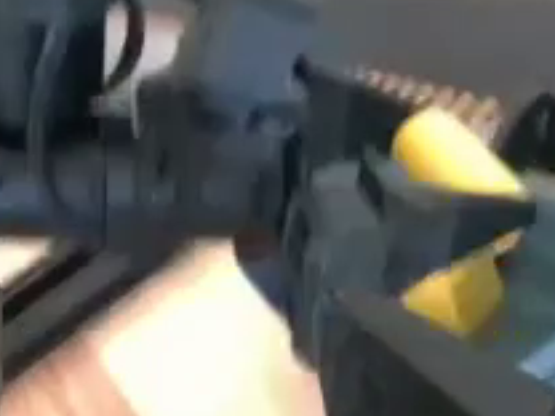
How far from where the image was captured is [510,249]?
407mm

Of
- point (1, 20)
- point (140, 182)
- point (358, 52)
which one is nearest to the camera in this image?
point (1, 20)

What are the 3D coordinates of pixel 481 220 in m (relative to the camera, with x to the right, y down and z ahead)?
(0.069, 0.004, 0.329)

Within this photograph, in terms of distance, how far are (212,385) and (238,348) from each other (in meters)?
0.026

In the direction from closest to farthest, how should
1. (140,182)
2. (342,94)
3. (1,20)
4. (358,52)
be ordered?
1. (1,20)
2. (140,182)
3. (342,94)
4. (358,52)

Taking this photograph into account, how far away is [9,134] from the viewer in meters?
0.296

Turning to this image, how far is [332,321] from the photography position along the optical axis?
10.8 cm

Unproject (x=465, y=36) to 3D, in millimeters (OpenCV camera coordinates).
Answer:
(498, -478, 2534)

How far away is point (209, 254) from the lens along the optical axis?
527 millimetres

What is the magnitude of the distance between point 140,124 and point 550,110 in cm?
23.7

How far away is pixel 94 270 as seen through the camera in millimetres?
532

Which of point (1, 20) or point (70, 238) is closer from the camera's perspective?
point (1, 20)

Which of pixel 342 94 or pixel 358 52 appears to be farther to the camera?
pixel 358 52

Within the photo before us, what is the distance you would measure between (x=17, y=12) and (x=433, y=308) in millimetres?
225

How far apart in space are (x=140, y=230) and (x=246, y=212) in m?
0.041

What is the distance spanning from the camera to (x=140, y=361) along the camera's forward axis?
472 millimetres

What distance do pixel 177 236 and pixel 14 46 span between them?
0.102 m

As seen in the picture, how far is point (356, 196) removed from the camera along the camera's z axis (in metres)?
0.287

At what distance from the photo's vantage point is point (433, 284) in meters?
0.392

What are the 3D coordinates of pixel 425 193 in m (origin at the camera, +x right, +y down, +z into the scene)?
(0.048, -0.005, 0.311)

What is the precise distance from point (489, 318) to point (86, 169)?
0.636 ft

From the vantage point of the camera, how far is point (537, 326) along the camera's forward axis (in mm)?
393
